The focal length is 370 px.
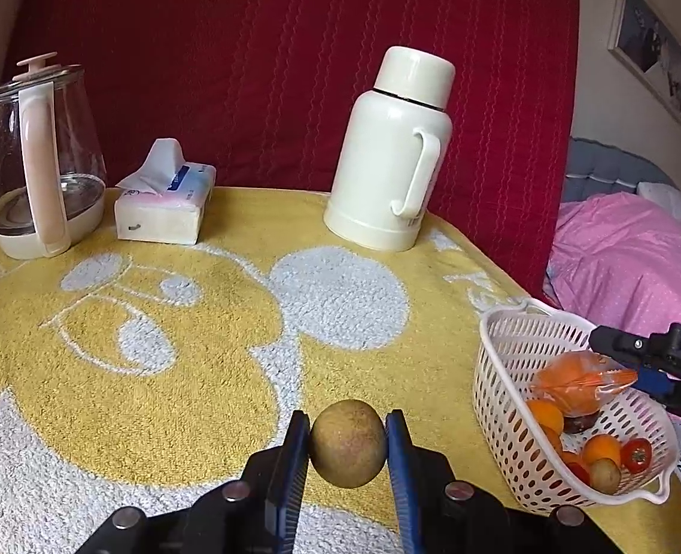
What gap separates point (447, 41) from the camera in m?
0.871

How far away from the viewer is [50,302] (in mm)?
238

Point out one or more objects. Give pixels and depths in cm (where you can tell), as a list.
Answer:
- tissue pack (165, 202): 33.6 cm
- brownish-green kiwi (347, 447): 10.2 cm
- cream thermos jug (389, 154): 39.1 cm
- glass kettle (42, 166)
- white perforated basket (506, 363)
- yellow towel (111, 363): 21.6 cm

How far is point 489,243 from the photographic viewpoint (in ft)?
3.589

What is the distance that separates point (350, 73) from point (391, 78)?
0.560 m

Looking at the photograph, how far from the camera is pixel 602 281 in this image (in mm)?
1035

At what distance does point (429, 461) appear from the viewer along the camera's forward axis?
0.287 feet

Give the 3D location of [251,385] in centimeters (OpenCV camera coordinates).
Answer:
(-6.0, 7.1, 23.3)

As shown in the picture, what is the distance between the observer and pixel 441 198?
1.009 m

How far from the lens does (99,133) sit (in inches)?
28.21

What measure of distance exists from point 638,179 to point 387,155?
1.959 m

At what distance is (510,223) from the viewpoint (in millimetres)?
1094

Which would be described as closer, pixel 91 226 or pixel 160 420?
pixel 160 420

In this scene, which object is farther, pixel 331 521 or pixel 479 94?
pixel 479 94

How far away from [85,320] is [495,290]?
0.438m

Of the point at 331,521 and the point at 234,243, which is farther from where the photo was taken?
the point at 234,243

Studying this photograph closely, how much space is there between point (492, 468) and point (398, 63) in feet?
1.318

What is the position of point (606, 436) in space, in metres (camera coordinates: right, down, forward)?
(0.209, 0.116, 0.212)
